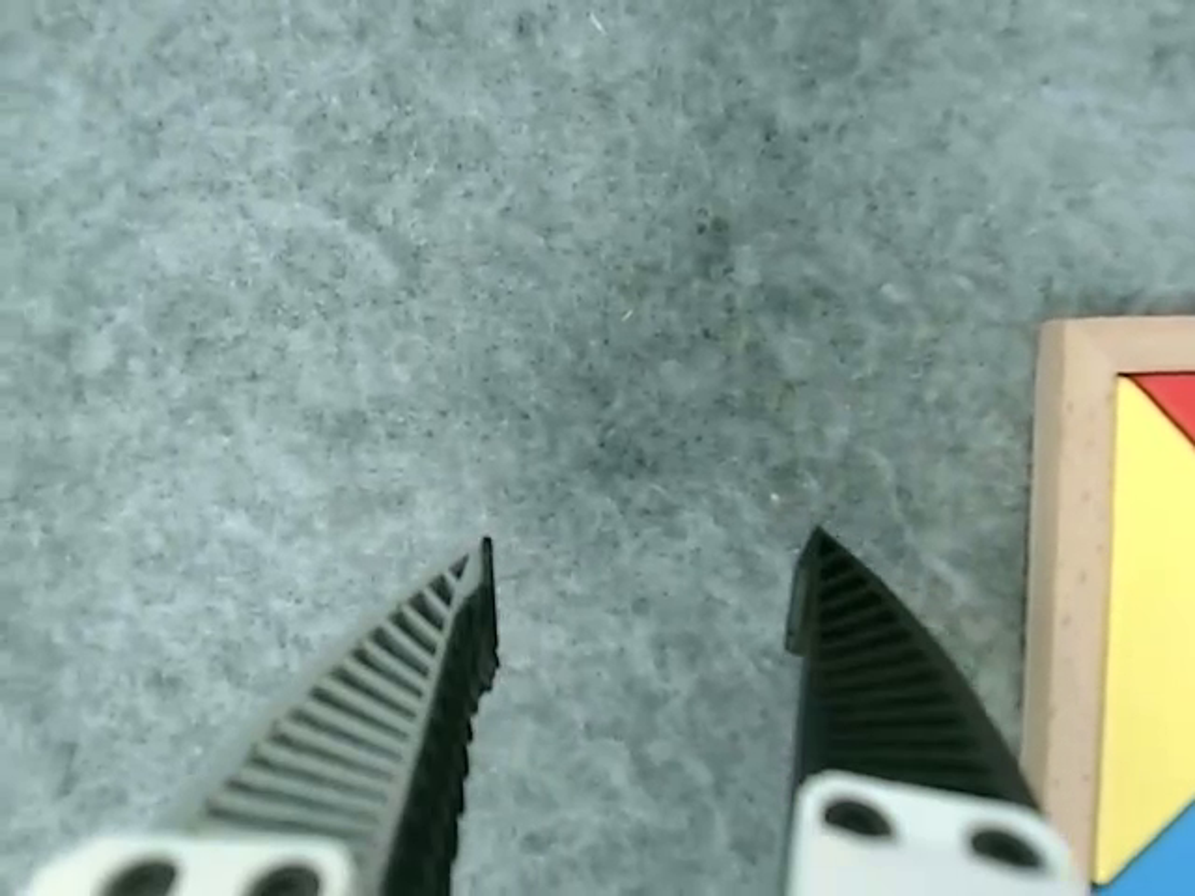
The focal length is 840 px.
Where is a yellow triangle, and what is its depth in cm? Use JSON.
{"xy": [1147, 760], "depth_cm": 16.0}
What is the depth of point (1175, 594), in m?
0.157
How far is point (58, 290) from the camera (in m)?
0.151
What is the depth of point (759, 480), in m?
0.159
